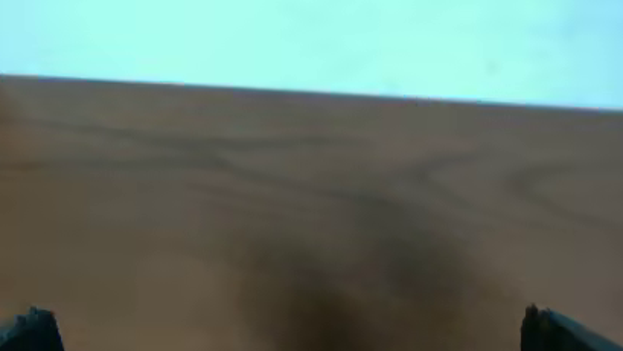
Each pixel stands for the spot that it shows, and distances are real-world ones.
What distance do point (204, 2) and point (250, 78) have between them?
0.10 meters

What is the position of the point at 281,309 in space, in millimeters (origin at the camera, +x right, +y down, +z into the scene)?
(-23, 98, 367)

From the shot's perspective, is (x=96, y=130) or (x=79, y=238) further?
(x=96, y=130)

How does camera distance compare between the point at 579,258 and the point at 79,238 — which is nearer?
the point at 579,258

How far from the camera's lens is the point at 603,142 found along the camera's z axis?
452mm

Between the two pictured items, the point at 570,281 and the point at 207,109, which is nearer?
the point at 570,281

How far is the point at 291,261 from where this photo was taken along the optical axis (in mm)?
393

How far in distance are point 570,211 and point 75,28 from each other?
0.52 metres

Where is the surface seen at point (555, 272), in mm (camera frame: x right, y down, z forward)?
(178, 71, 373)

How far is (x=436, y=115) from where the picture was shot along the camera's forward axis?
491 millimetres

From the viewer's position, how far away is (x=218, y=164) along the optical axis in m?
0.47

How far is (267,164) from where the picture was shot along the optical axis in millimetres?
463

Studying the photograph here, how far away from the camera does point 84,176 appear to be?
46.9 centimetres

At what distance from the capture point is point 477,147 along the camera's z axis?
458 millimetres

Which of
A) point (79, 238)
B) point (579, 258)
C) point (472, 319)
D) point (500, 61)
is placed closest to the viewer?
point (472, 319)

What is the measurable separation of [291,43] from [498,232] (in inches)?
10.11

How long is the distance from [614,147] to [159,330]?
414mm

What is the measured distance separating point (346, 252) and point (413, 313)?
6.9cm

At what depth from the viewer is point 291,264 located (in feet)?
1.28

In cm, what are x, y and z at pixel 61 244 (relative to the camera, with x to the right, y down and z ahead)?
(-21.6, 6.0, 41.7)

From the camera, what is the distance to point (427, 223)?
0.41m

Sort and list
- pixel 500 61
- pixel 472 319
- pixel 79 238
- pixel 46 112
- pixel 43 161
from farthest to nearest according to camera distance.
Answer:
pixel 46 112 > pixel 43 161 > pixel 500 61 > pixel 79 238 > pixel 472 319

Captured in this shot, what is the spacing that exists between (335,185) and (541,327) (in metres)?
0.35
